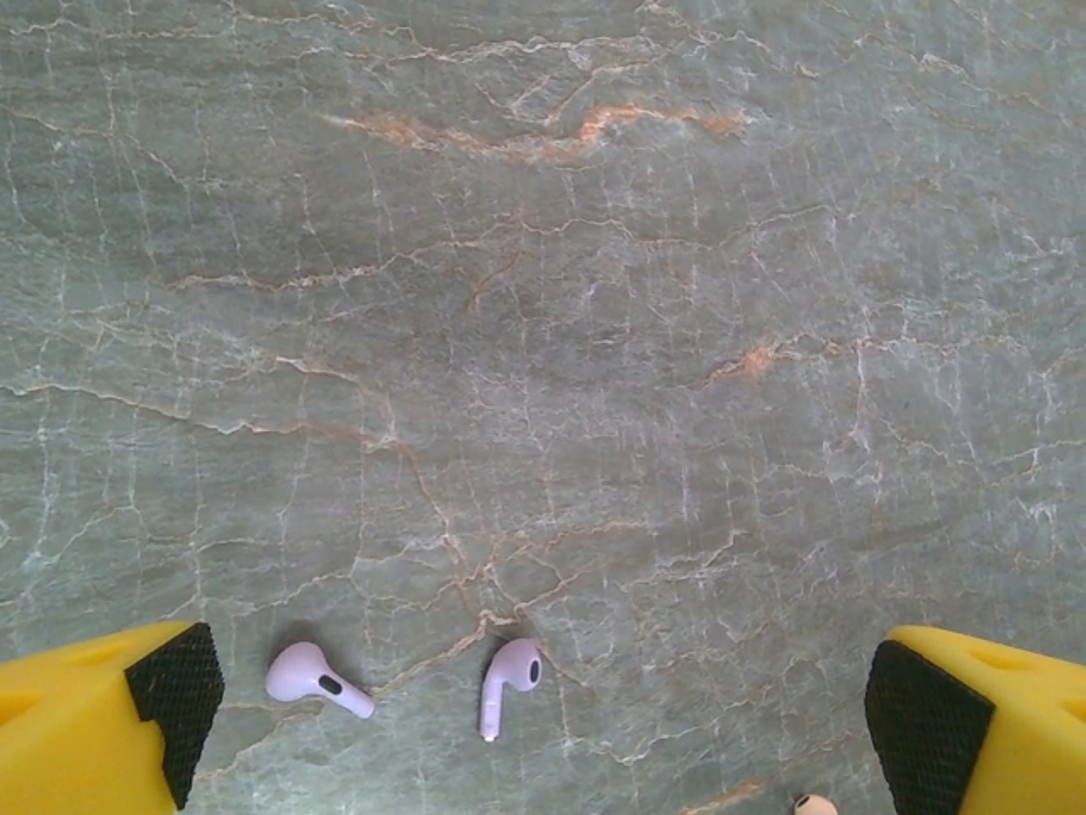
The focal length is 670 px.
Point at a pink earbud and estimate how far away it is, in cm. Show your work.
Location: (518, 663)
Endpoints: (480, 714), (535, 645)
Apparent size = √((535 - 480)² + (714 - 645)²) = 88 px
Actual size ≈ 2.8 cm
Distance = focal length · actual size / apparent size = 670 · 2.8 / 88 = 21.3 cm
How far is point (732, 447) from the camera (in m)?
0.266
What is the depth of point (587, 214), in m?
0.247
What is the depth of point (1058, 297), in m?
0.377
